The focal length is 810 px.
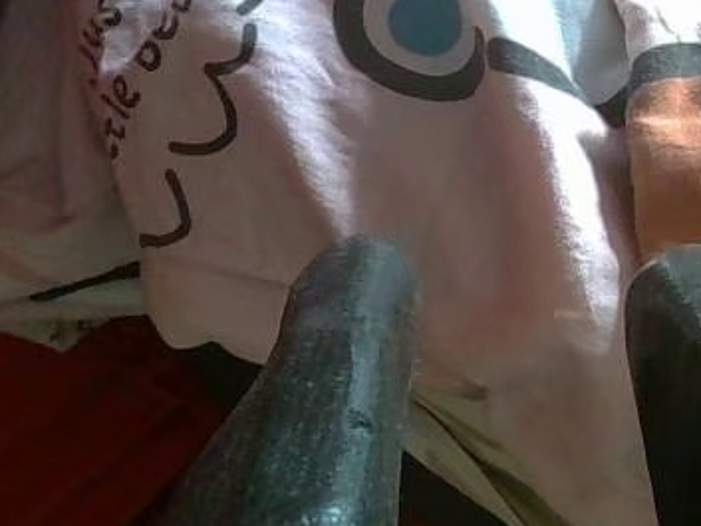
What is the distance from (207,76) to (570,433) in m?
0.168

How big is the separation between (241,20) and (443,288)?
11.5 centimetres

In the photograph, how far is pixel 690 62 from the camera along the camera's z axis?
8.83 inches

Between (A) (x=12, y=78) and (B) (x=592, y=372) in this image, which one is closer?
(B) (x=592, y=372)

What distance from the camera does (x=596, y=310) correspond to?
0.219 m

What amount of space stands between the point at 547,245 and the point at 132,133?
161mm

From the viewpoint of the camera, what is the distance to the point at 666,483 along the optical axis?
0.081 m

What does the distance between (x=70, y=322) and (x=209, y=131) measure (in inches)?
9.43

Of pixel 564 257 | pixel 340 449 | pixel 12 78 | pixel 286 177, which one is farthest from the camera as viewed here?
pixel 12 78

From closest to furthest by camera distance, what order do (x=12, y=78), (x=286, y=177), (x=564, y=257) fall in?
1. (x=564, y=257)
2. (x=286, y=177)
3. (x=12, y=78)

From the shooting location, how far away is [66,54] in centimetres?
35.4

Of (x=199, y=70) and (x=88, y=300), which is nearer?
(x=199, y=70)

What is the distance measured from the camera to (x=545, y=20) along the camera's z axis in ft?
0.784

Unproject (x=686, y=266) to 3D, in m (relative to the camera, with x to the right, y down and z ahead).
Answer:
(0.037, 0.001, 0.085)

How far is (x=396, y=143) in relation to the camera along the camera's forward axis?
254 mm

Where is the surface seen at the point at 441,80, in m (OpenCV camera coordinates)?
(0.028, -0.057, 0.248)

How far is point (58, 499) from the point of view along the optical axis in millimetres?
529

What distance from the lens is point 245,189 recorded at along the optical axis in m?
0.282

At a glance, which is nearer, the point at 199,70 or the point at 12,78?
the point at 199,70

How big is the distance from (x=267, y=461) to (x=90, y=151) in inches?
12.50

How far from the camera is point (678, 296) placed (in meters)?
0.081

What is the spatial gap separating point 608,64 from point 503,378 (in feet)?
0.336

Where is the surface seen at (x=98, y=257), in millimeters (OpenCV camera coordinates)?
(-113, -3, 382)
